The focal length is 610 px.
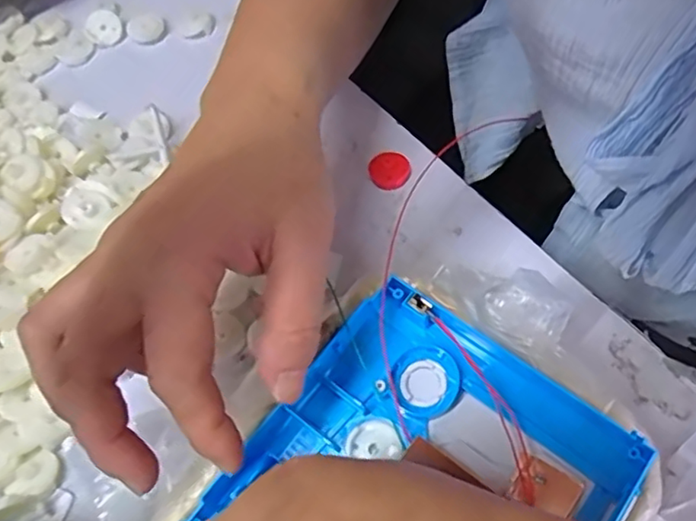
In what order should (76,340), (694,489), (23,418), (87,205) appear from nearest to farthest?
(76,340), (694,489), (23,418), (87,205)

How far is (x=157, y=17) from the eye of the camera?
41.9 cm

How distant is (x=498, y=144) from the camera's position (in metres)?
0.372

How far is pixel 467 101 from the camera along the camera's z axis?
17.06 inches

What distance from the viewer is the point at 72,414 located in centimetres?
21.4

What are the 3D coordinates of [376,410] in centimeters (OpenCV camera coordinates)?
(1.4, 6.4, 25.9)

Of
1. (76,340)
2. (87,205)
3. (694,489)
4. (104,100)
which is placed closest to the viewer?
(76,340)

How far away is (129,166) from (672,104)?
11.28 inches

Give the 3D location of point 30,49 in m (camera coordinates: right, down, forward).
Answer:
(-0.199, -0.136, 0.421)

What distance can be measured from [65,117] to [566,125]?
0.943 ft

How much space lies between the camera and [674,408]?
0.269 metres

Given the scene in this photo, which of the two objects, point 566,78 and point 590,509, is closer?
point 590,509

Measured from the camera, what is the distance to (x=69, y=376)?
0.696 ft

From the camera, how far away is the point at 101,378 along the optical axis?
0.217m

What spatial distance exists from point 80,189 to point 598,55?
10.90 inches

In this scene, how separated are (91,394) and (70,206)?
0.543 ft

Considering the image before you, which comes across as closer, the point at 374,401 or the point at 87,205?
the point at 374,401

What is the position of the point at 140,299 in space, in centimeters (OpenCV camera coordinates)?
(-6.6, 1.3, 21.1)

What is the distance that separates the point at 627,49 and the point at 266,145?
137 millimetres

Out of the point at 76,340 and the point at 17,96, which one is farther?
the point at 17,96

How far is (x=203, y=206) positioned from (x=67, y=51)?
27.4cm

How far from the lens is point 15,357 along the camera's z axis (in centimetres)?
32.0

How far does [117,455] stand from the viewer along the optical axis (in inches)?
8.69
